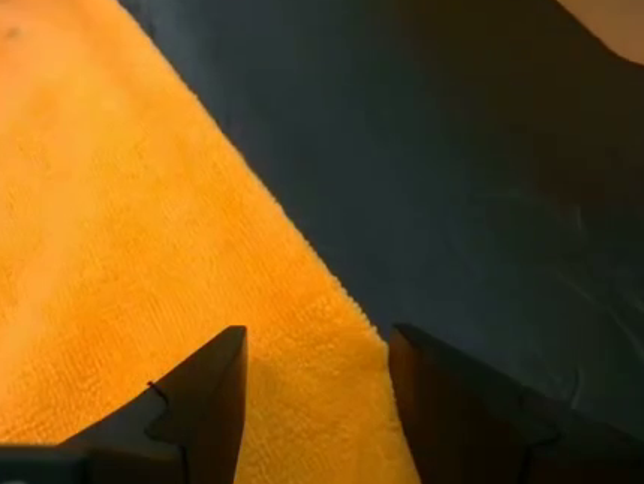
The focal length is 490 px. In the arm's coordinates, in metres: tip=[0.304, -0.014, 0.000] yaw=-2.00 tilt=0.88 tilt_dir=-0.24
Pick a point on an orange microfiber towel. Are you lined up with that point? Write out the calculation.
Orange microfiber towel: at (41, 230)
Going straight down, the gripper lands at: (320, 351)
Error right in the image ≈ -0.081 m
Error up in the image ≈ 0.041 m
Image right, in the arm's axes = (cos(yaw), sin(yaw)) = (cos(-2.00), sin(-2.00)) = (-0.416, -0.909)
Image up, in the arm's axes = (-sin(yaw), cos(yaw)) = (0.909, -0.416)
Move = error right · image right + error up · image up = -0.081 · (-0.416, -0.909) + 0.041 · (0.909, -0.416) = (0.071, 0.057) m
New position = tip + move = (0.304, -0.014) + (0.071, 0.057) = (0.375, 0.043) m
Length of the move = √(0.071² + 0.057²) = 0.091 m
Lined up (within 0.02 m)? 0.091 ≥ 0.02, so no
